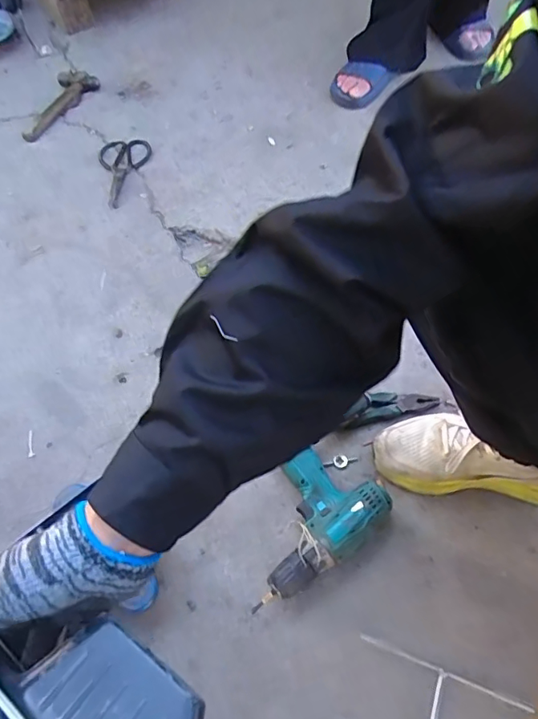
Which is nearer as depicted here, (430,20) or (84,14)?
(430,20)

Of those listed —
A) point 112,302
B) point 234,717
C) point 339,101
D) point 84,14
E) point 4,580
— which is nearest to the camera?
point 4,580

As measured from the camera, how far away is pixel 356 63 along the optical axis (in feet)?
3.947

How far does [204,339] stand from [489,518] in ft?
1.663

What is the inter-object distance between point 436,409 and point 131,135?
2.923ft

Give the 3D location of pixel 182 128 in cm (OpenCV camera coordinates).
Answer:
(-18.8, -49.3, 110.6)

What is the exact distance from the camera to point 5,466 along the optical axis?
68.2 centimetres

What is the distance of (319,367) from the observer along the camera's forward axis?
0.323 meters

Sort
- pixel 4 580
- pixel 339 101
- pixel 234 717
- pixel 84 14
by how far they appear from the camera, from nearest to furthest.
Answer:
pixel 4 580
pixel 234 717
pixel 339 101
pixel 84 14

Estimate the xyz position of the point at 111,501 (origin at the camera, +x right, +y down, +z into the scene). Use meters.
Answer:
(-0.098, 0.088, 0.301)

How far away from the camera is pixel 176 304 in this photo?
887mm

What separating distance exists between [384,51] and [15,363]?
3.474ft

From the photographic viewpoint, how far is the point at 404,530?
2.165 feet

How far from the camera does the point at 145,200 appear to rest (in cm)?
101.0

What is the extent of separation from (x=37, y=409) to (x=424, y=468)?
0.566 meters

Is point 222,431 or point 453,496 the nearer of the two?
point 222,431

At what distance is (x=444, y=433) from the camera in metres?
0.665

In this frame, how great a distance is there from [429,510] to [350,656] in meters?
0.214

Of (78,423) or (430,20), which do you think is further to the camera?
(430,20)

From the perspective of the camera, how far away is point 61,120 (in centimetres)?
115.5

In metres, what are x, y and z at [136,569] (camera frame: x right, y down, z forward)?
(-0.086, 0.137, 0.315)

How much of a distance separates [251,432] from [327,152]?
37.50 inches

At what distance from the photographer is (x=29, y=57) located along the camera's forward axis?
1.280 m
